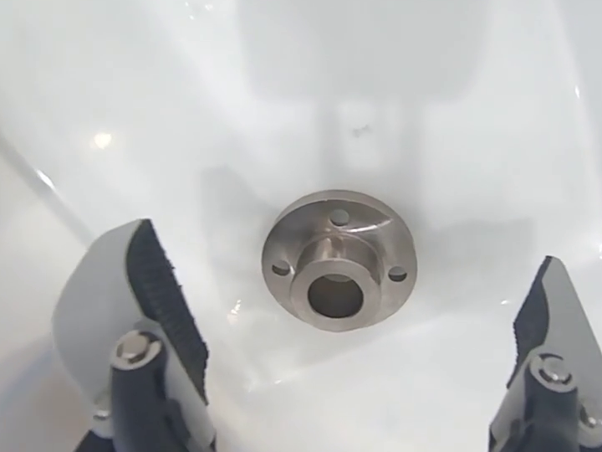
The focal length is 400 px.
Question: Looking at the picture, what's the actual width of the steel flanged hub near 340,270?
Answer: 54 mm

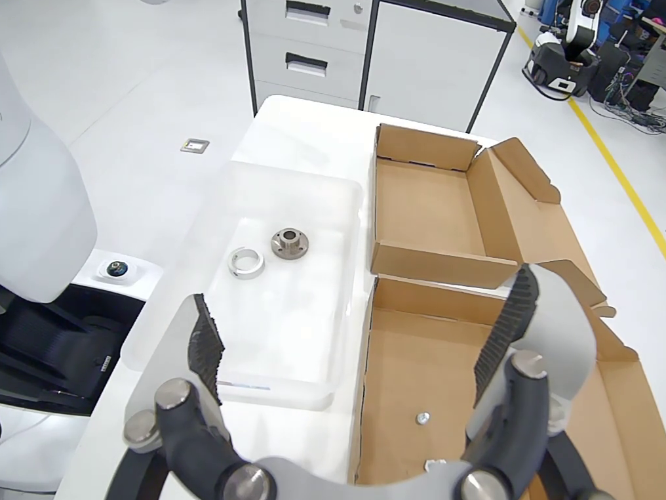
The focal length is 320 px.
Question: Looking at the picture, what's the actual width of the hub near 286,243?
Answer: 55 mm

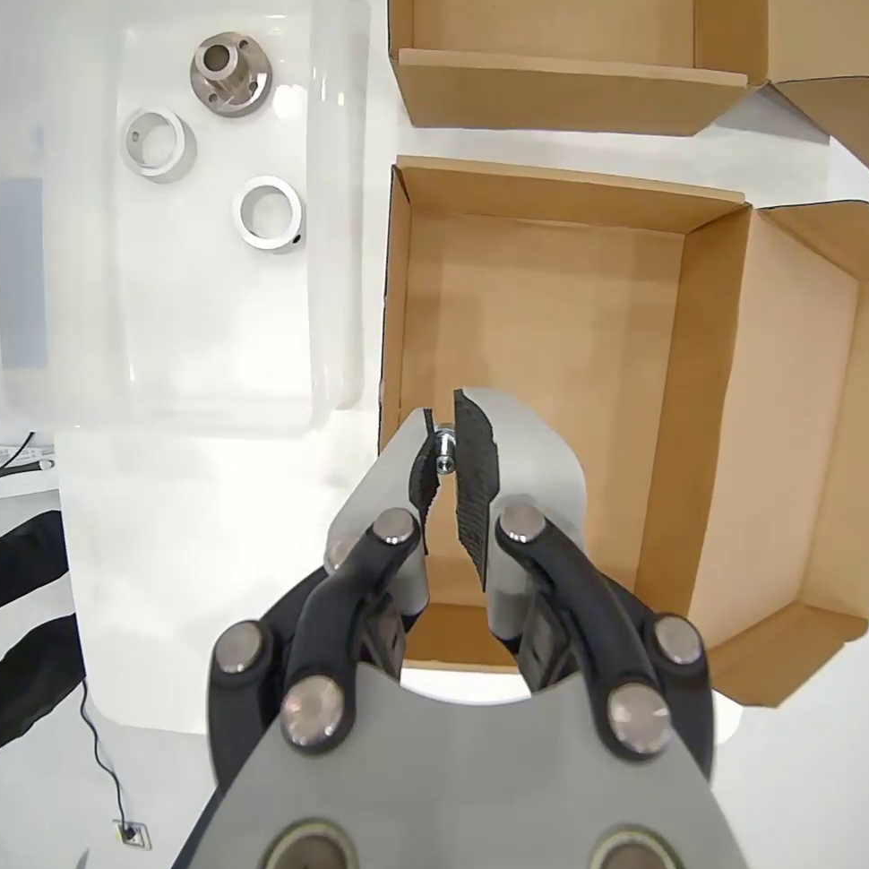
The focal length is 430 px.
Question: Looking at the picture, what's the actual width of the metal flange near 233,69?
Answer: 55 mm

